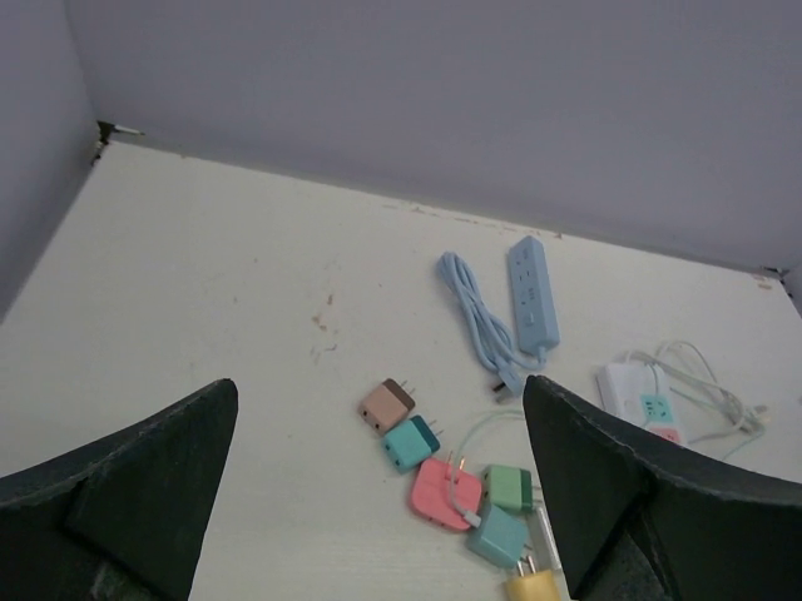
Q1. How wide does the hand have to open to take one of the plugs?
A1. 4.9 cm

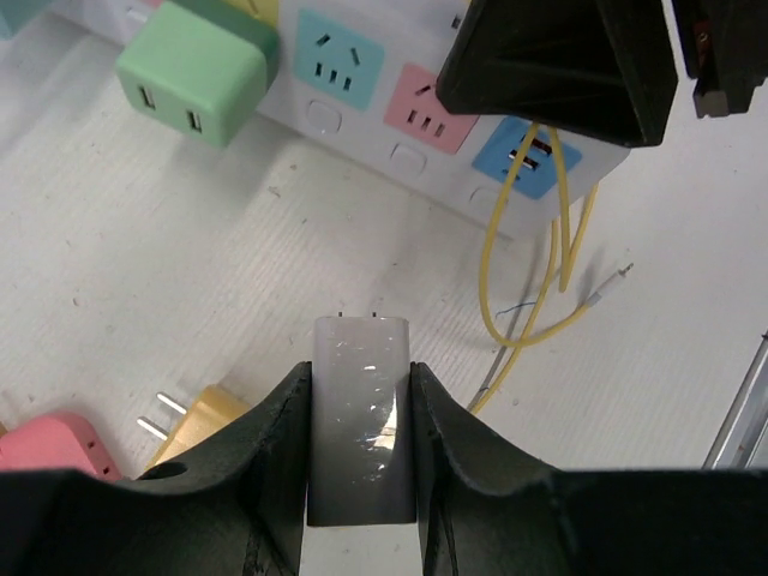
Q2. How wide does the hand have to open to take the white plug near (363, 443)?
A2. 2.6 cm

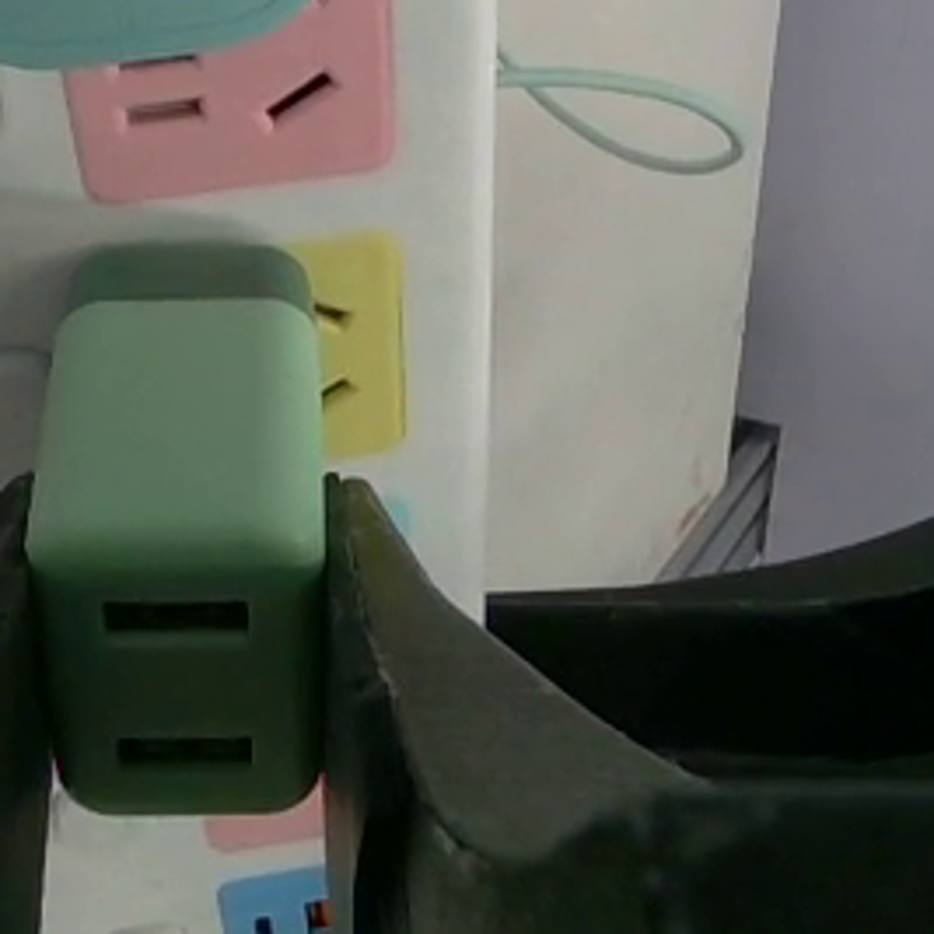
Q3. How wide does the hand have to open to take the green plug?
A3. 2.5 cm

